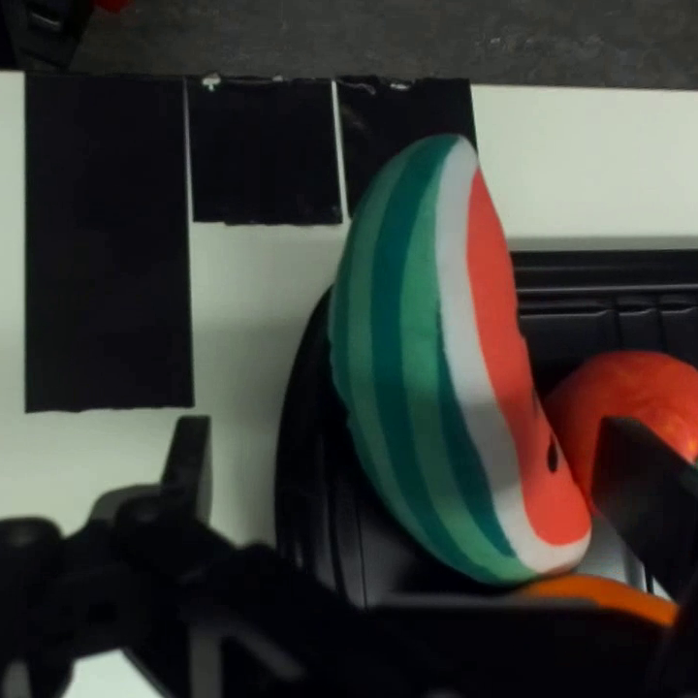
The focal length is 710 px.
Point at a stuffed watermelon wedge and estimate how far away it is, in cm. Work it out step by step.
Position in the image: (443, 379)
Opposite edges: (342, 401), (525, 345)
Apparent span = sqrt((525 - 342)**2 + (401 - 345)**2) = 191 px
Real span ~ 4.5 cm
Depth = focal length * real span / apparent span = 710 * 4.5 / 191 = 16.7 cm
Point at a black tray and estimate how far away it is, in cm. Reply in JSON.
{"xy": [685, 277], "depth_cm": 23.5}
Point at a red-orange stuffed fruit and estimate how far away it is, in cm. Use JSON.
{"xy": [644, 398], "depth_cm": 20.2}
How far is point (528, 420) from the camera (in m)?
0.169
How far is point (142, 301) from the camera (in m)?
0.223
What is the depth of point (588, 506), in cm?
21.2
